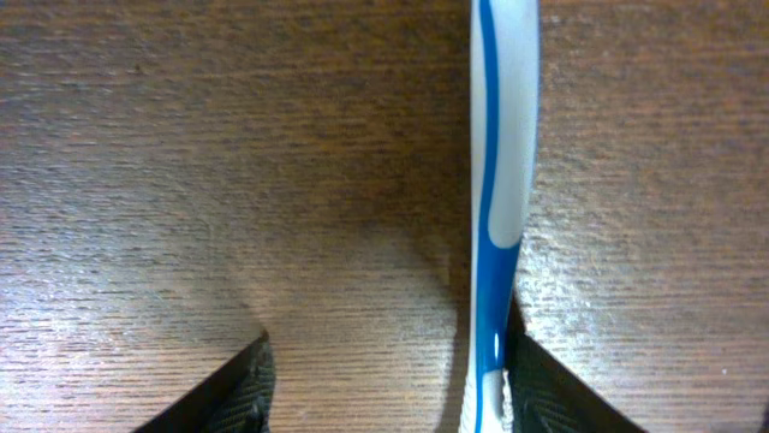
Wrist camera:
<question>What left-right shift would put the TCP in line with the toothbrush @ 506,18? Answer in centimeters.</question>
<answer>2.0 cm right</answer>
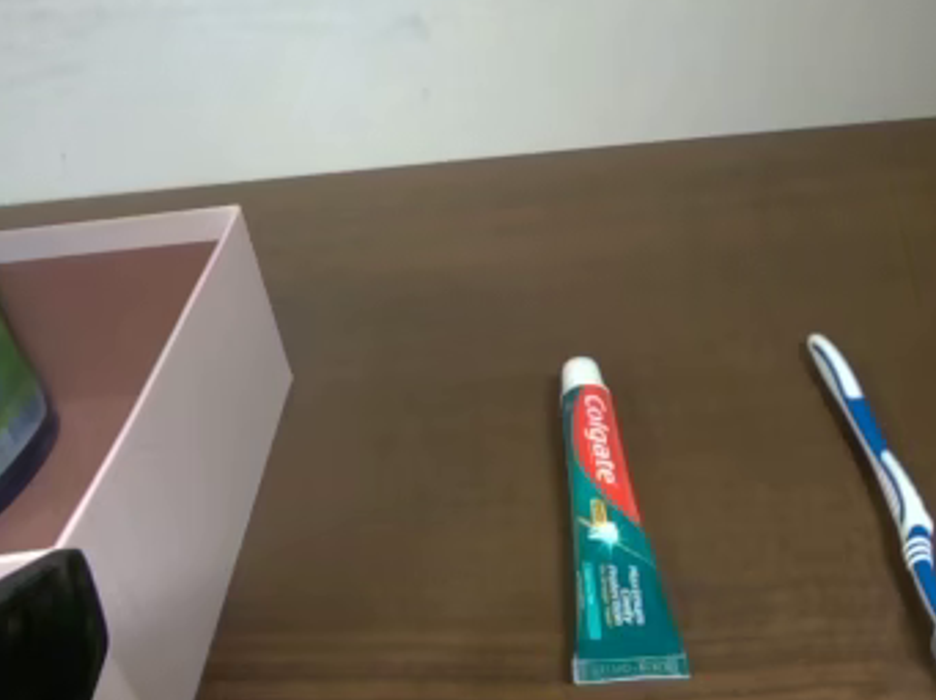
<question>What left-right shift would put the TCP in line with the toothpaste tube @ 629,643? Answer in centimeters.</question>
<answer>3.1 cm right</answer>
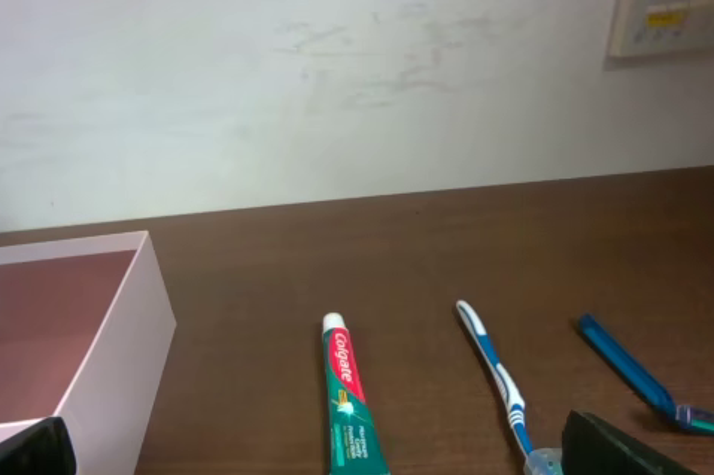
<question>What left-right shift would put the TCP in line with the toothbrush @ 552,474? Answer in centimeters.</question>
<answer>4.5 cm right</answer>
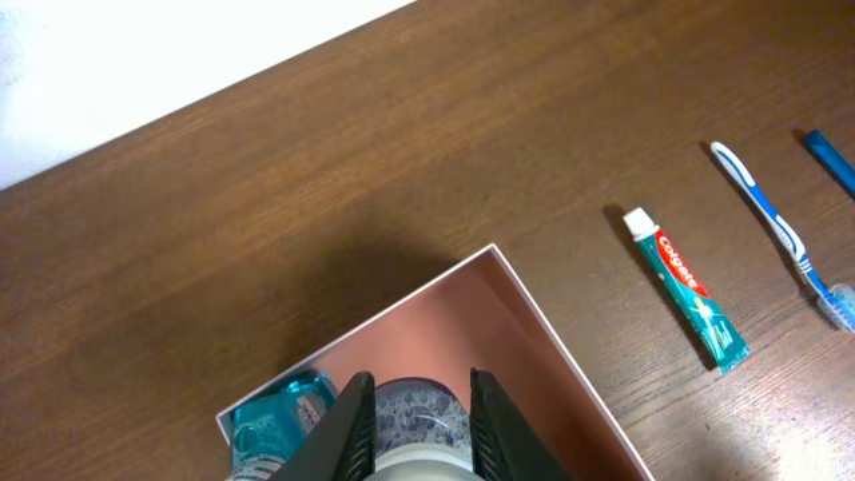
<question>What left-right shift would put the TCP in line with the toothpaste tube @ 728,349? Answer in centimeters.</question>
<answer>23.8 cm right</answer>
